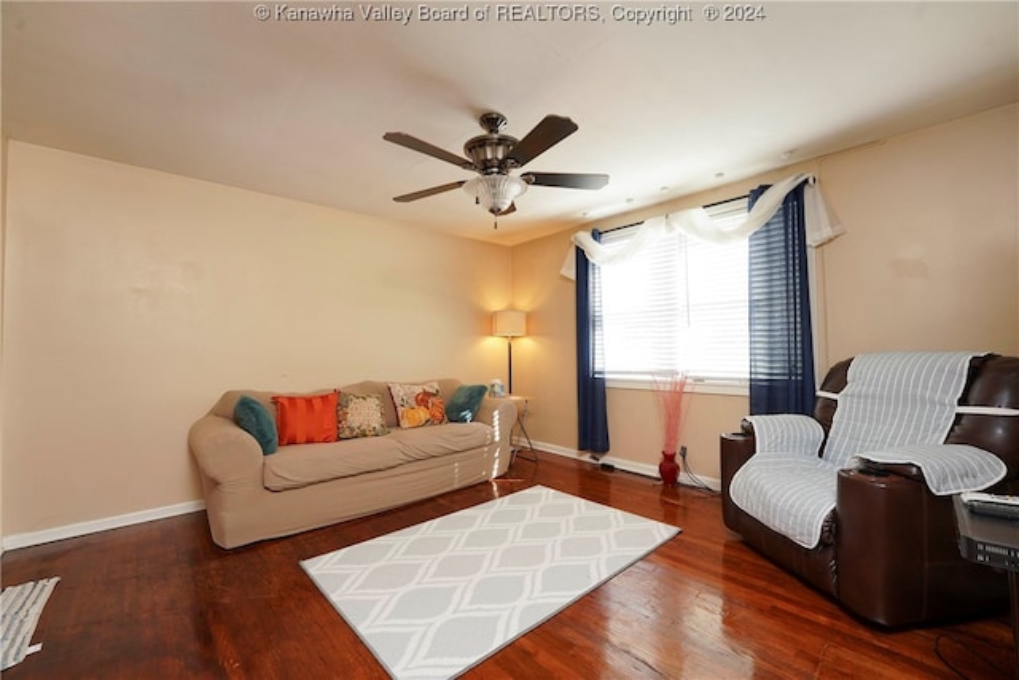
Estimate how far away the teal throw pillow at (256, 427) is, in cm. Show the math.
Opposite edges: (236, 400), (278, 445)
Real size ≈ 40.0 cm
Size in the image = sqrt((278 - 236)^2 + (445 - 400)^2) = 62 px
Focal length ≈ 410 px
Distance = focal length * real size / size in the image = 410 * 40.0 / 62 = 264.5 cm
